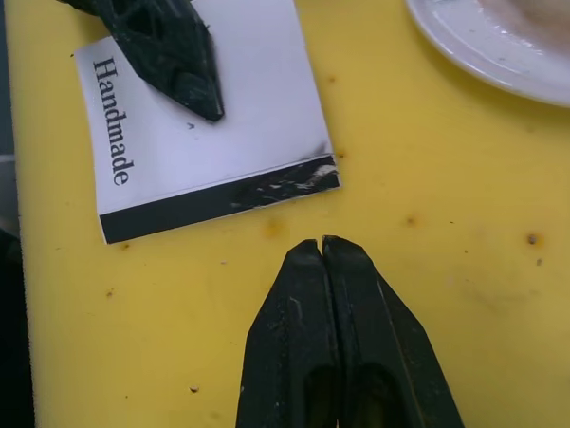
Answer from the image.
| more distant: the surface at (358, 356) or the surface at (141, 206) | the surface at (141, 206) |
| the surface at (296, 81) depth (from camera) | 129 millimetres |
| camera-to-surface at (510, 297) distance | 110 millimetres |
| the surface at (264, 195) depth from viewpoint | 127 millimetres |
| depth to the surface at (559, 345) | 105 millimetres |
